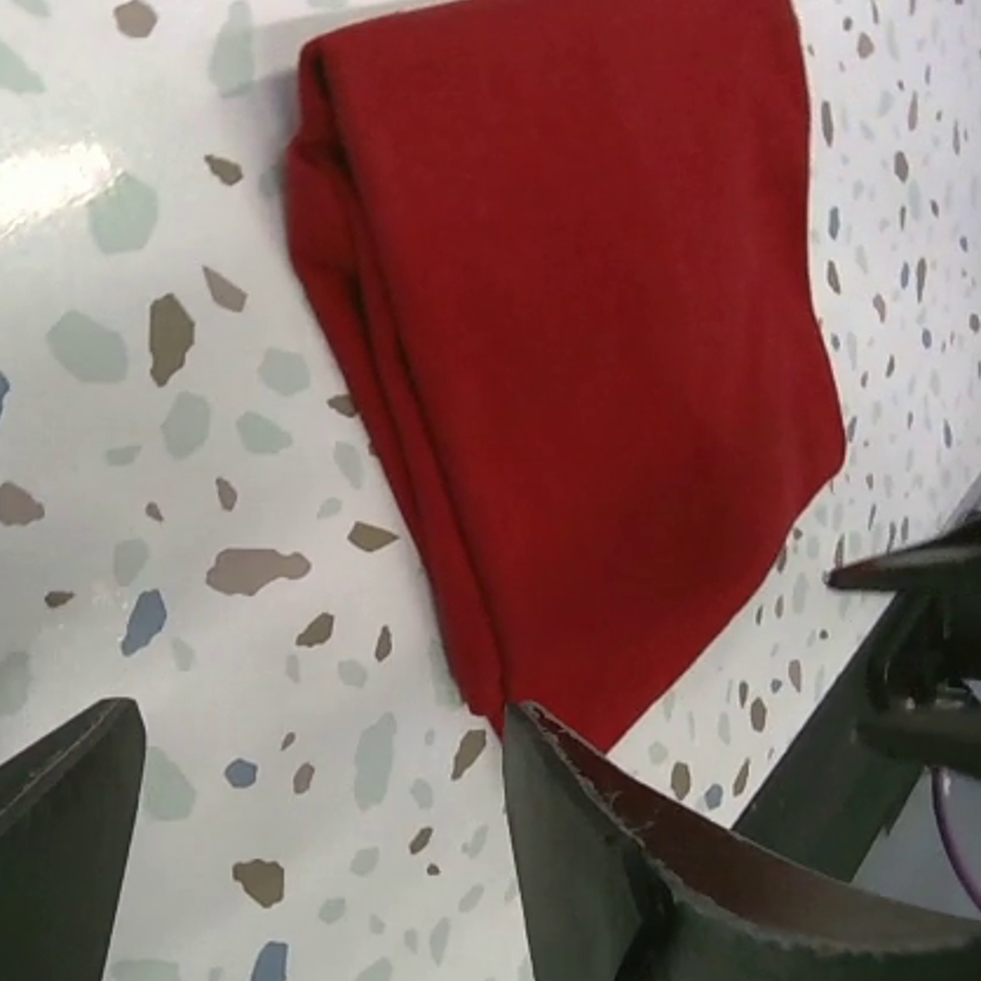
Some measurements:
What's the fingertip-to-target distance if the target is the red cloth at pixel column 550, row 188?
Looks like 7.1 inches.
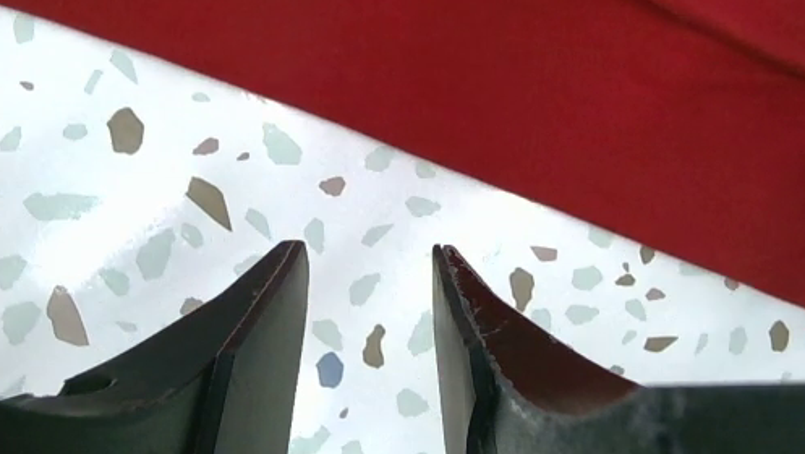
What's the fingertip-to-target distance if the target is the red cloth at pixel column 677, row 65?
Looks like 8.8 inches.
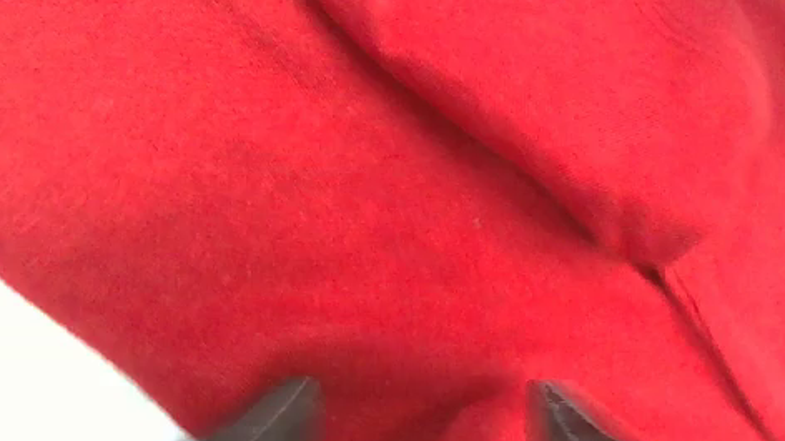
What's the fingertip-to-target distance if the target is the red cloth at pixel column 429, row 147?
Looks like 2.4 inches.
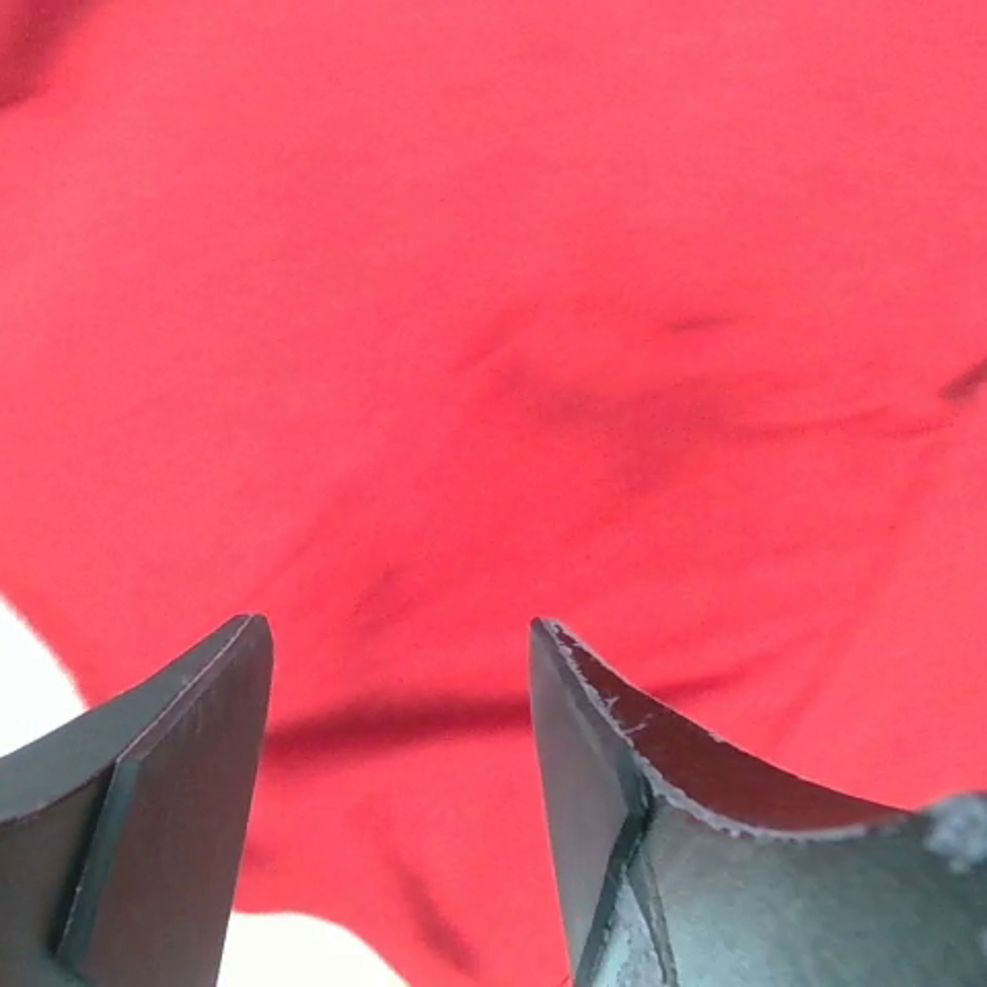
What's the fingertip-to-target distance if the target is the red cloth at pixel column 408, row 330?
Looks like 3.8 inches.
